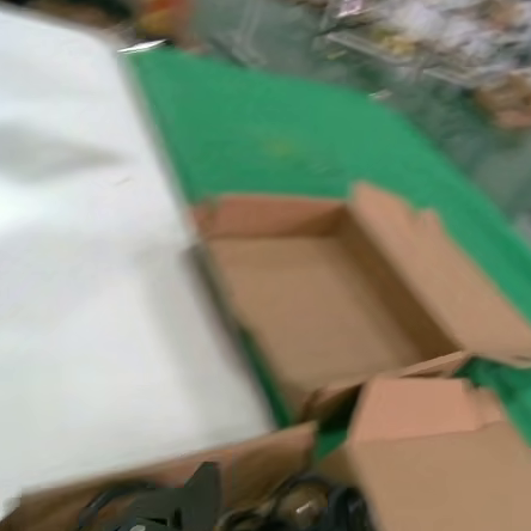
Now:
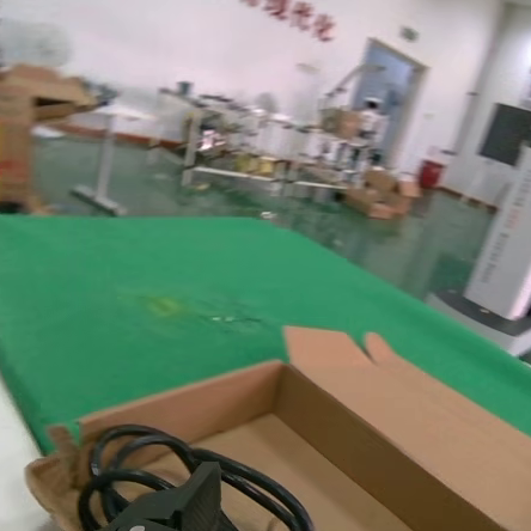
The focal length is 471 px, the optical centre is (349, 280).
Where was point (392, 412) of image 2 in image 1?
[417, 259]
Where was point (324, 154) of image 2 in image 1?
[463, 45]
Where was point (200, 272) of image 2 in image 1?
[310, 129]
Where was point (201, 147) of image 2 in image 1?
[338, 14]
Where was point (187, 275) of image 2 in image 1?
[299, 129]
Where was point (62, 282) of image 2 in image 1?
[211, 112]
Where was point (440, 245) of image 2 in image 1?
out of view
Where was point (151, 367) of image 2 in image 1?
[261, 185]
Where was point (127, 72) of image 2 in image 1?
out of view
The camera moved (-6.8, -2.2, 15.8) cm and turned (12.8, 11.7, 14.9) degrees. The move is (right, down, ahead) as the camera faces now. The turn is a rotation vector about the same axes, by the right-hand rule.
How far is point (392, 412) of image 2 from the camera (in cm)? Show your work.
In image 1: (417, 259)
Lens distortion: small
Without the rotation = (417, 259) rotated by (-12.8, -11.7, -14.9) degrees = (327, 360)
Parallax in x = 327 - 392 = -65 px
Pixels from centre = 327 - 349 = -22 px
Depth = (focal length * move right - pixels from centre * move ahead) / parallax = (471 * (-6.8) - (-22) * 15.8) / (-65) = (-3202.8 - (-347.6)) / (-65) = -2855.2 / (-65) = 43.9 cm
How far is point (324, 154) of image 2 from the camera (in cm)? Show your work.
In image 1: (463, 45)
Lens distortion: small
Without the rotation = (463, 45) rotated by (-12.8, -11.7, -14.9) degrees = (315, 160)
Parallax in x = 315 - 324 = -9 px, too small to triangulate
Estimated depth: about 550.6 cm
